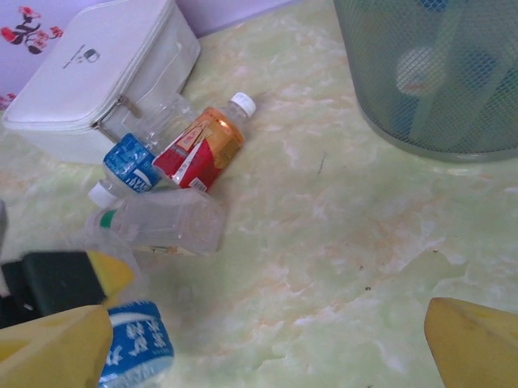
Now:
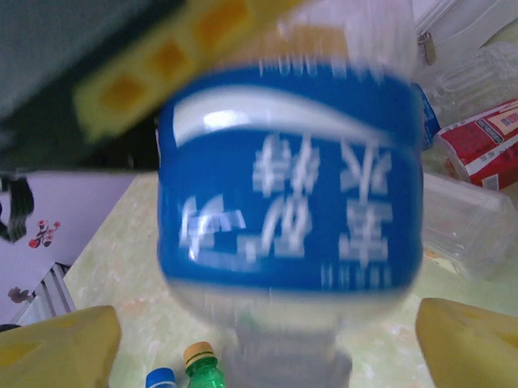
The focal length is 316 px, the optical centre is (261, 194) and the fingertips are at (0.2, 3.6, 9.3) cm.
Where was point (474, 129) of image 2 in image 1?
[170, 153]
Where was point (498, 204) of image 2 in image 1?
[191, 196]
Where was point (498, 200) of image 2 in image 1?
[191, 194]
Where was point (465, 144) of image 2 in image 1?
[168, 164]
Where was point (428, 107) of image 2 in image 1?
[143, 148]
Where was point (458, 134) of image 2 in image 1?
[162, 159]
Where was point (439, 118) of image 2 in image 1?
[153, 152]
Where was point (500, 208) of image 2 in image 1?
[193, 199]
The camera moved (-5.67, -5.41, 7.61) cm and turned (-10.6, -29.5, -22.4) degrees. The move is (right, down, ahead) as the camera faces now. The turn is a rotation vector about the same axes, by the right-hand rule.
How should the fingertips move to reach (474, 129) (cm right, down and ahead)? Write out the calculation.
In image 1: (170, 153)
Lens distortion: small
Without the rotation = (170, 153) rotated by (10.6, 29.5, 22.4) degrees = (369, 91)
Shift in x = 369 - 474 = -105 px
Pixels from centre = 369 - 261 = 108 px
Depth = (focal length · move right - pixels from centre · move ahead) / shift = (316 · (-5.67) - 108 · 7.61) / (-105) = (-1791.72 - 821.88) / (-105) = -2613.6 / (-105) = 24.9 cm
Right of the camera ≈ 17.0 cm
Down from the camera ≈ -5.2 cm
From the fingertips = (right, down, depth) - fingertips = (17.0, -5.2, 24.9) - (0.2, 3.6, 9.3) = (16.8, -8.8, 15.6) cm
Would closing now pinch that exact spot? no
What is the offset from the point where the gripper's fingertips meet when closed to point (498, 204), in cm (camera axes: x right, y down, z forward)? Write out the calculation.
In image 1: (191, 196)
Lens distortion: small
Without the rotation = (191, 196) rotated by (10.6, 29.5, 22.4) degrees = (371, 141)
Shift in x = 371 - 498 = -127 px
Pixels from centre = 371 - 261 = 110 px
Depth = (focal length · move right - pixels from centre · move ahead) / shift = (316 · (-5.67) - 110 · 7.61) / (-127) = (-1791.72 - 837.1) / (-127) = -2628.82 / (-127) = 20.7 cm
Right of the camera ≈ 15.8 cm
Down from the camera ≈ 0.6 cm
From the fingertips = (right, down, depth) - fingertips = (15.8, 0.6, 20.7) - (0.2, 3.6, 9.3) = (15.6, -3.0, 11.4) cm
Would closing now pinch that exact spot? no
